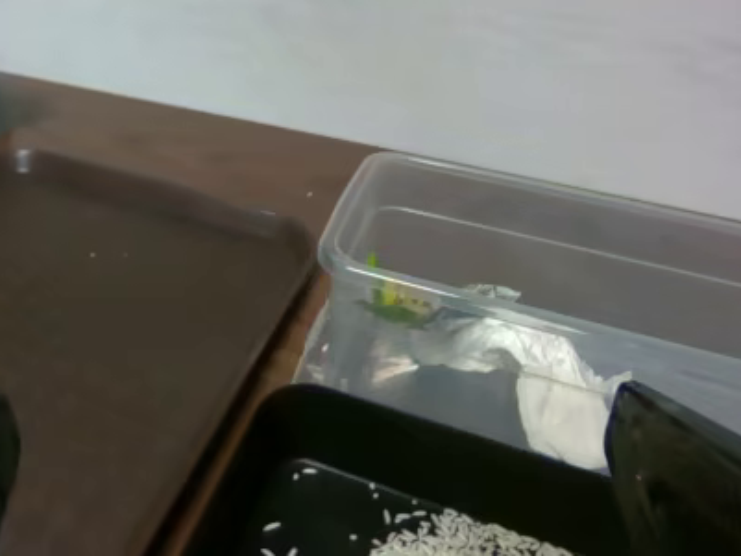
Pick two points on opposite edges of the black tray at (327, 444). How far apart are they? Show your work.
Real size ≈ 14.8 cm
Opposite edges: (228, 471), (588, 471)
Size in the image = 588 - 228 = 360 px
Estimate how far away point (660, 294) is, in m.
0.346
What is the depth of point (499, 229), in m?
0.351
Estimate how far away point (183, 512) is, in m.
0.259
